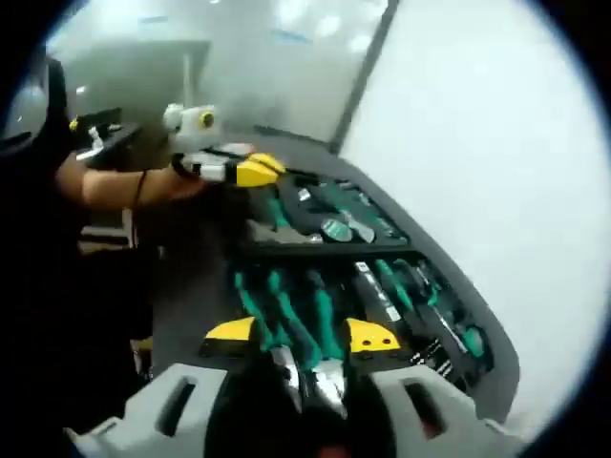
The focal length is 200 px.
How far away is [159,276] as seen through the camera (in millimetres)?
190

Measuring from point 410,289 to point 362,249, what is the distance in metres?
0.100

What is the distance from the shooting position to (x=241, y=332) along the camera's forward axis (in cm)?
8.8

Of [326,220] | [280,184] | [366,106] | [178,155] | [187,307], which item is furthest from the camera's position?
[366,106]

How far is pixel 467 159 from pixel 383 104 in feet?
1.596

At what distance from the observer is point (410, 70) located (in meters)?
0.574

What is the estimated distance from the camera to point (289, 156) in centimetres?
67.6

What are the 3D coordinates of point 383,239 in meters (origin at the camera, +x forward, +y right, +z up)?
(0.355, 0.148, -0.023)

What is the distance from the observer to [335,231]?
0.317 metres

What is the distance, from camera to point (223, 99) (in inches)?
28.52

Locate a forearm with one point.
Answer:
(124, 182)

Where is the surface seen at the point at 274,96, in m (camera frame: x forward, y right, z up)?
(0.788, -0.135, 0.608)

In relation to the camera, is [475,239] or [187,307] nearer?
[187,307]

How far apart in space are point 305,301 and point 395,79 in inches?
37.94

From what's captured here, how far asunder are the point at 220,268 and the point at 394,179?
71.6 centimetres

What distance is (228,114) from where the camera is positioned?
779 mm

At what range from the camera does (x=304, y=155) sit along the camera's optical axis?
74.7 cm

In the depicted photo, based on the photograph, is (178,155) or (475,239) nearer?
(178,155)

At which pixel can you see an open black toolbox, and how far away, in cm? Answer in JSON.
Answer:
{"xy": [443, 336], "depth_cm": 20.1}
